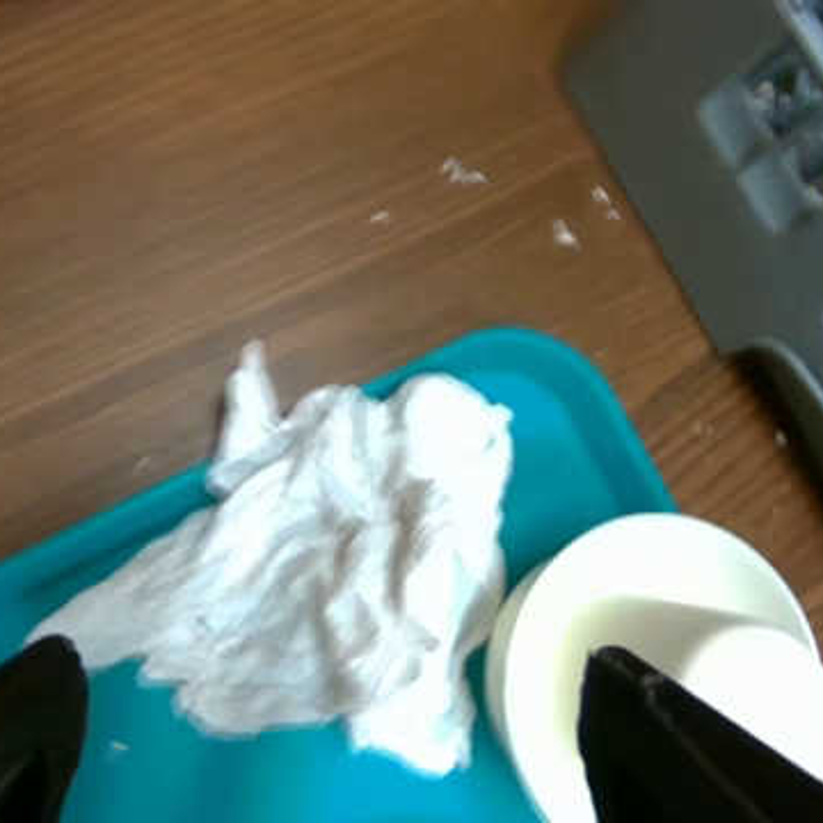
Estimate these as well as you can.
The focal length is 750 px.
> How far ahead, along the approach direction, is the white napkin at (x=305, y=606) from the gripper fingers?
13.1 cm
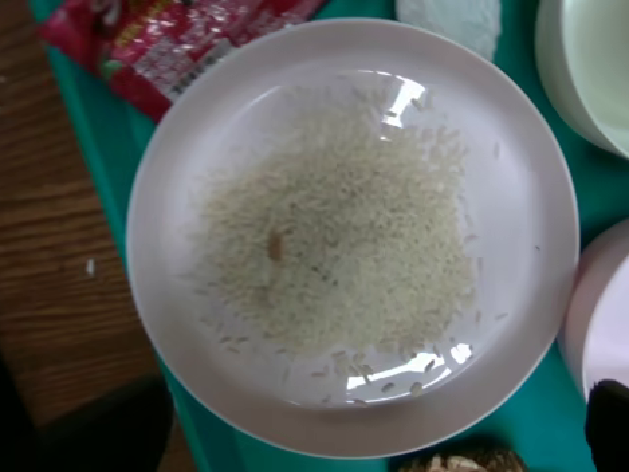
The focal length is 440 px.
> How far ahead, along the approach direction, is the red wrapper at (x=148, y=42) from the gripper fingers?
9.8 cm
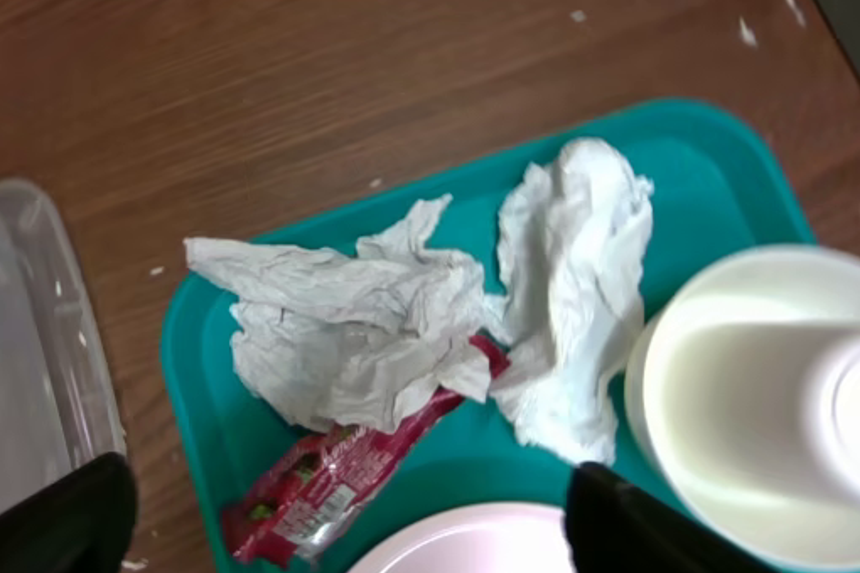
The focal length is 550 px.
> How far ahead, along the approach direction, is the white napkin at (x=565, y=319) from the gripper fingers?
12.6 cm
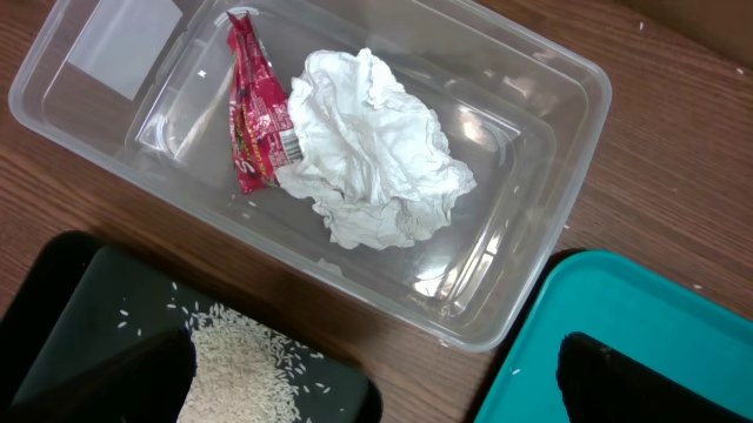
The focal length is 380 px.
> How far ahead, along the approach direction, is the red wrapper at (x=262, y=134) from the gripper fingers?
22.3 cm
